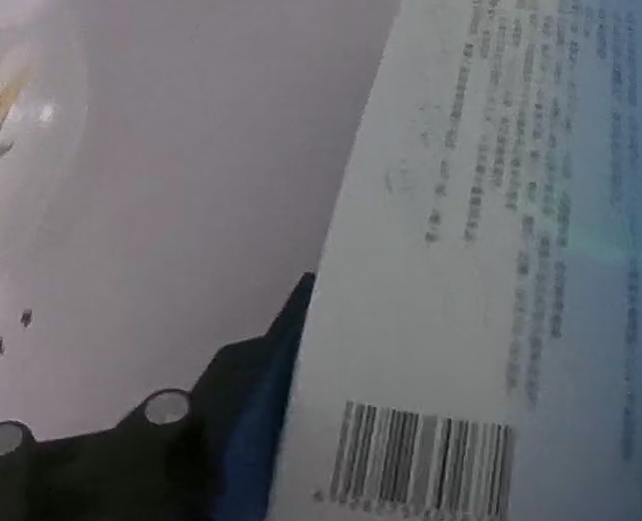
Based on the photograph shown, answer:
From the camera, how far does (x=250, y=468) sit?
0.08 m

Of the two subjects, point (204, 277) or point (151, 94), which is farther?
point (151, 94)

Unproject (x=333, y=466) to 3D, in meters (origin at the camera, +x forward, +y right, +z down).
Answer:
(0.085, 0.000, 0.029)

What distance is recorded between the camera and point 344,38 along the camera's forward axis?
0.17m

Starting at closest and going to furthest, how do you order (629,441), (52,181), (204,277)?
(629,441), (204,277), (52,181)

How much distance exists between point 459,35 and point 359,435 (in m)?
0.08

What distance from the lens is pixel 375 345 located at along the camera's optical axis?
9.2cm

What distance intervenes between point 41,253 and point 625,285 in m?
0.14

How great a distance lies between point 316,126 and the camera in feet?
0.51

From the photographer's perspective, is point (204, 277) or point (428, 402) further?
point (204, 277)

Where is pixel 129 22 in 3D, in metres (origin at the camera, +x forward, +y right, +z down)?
(0.185, -0.067, -0.072)

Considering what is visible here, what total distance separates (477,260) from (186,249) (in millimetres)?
77

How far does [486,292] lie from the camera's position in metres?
0.09

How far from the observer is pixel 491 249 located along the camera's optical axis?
95mm

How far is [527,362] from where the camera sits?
8.6 cm

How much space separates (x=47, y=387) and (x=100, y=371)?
0.02 meters

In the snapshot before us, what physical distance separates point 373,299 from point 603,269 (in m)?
0.04

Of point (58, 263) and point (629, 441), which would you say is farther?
point (58, 263)

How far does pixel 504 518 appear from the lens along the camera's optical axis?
0.08 meters

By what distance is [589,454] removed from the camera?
7.8 cm

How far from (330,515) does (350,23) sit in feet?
0.44

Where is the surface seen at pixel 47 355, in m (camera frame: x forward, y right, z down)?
(0.140, -0.068, 0.025)

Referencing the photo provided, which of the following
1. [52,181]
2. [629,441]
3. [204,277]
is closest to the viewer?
[629,441]
